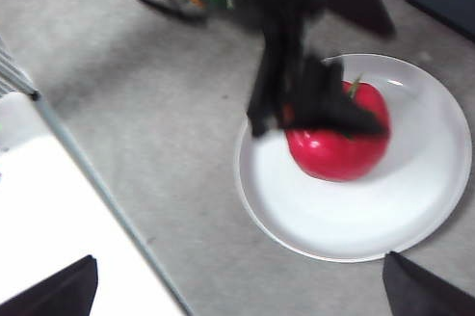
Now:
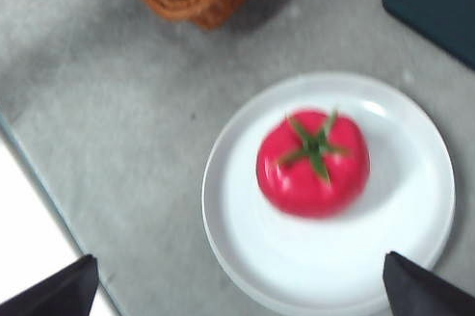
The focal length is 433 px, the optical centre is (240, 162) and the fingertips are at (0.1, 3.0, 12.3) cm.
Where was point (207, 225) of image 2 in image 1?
[242, 190]
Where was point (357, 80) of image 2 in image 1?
[380, 59]
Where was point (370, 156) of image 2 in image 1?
[392, 123]
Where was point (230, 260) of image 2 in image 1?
[263, 219]
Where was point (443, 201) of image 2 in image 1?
[459, 162]
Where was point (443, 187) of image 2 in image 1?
[459, 149]
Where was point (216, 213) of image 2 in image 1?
[248, 180]
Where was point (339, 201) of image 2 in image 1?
[363, 165]
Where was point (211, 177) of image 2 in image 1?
[244, 148]
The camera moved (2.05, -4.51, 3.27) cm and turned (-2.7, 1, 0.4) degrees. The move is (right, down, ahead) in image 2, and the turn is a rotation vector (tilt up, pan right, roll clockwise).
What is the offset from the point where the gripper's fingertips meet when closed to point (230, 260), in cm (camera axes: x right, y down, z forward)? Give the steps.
Match in image 1: (263, 219)
Lens distortion: small
Without the rotation = (263, 219) rotated by (2.7, -1, -0.4) degrees = (256, 198)
Disparity in y = 198 - 260 = -62 px
Pixels from centre = 198 - 162 = 36 px
Depth = (focal length · move down - pixels from centre · move ahead) / disparity = (433 · (-4.51) - 36 · 3.27) / (-62) = (-1952.83 - 117.72) / (-62) = -2070.55 / (-62) = 33.4 cm
Right of the camera = (x - centre x) · depth / focal length = (230 - 240) · 33.4 / 433 = -0.8 cm
Down from the camera = (y - centre y) · depth / focal length = (260 - 162) · 33.4 / 433 = 7.6 cm
From the fingertips = (right, down, depth) - fingertips = (-0.8, 7.6, 33.4) - (0.1, 3.0, 12.3) = (-0.9, 4.6, 21.1) cm
Between the fingers? no
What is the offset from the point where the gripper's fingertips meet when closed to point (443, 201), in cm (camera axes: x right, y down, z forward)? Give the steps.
Match in image 1: (459, 162)
Lens distortion: small
Without the rotation = (459, 162) rotated by (2.7, -1, -0.4) degrees = (450, 140)
Disparity in y = 140 - 201 = -61 px
Pixels from centre = 140 - 162 = -22 px
Depth = (focal length · move down - pixels from centre · move ahead) / disparity = (433 · (-4.51) - (-22) · 3.27) / (-61) = (-1952.83 - (-71.94)) / (-61) = -1880.89 / (-61) = 30.8 cm
Right of the camera = (x - centre x) · depth / focal length = (443 - 240) · 30.8 / 433 = 14.4 cm
Down from the camera = (y - centre y) · depth / focal length = (201 - 162) · 30.8 / 433 = 2.8 cm
From the fingertips = (right, down, depth) - fingertips = (14.4, 2.8, 30.8) - (0.1, 3.0, 12.3) = (14.3, -0.2, 18.5) cm
Between the fingers? no
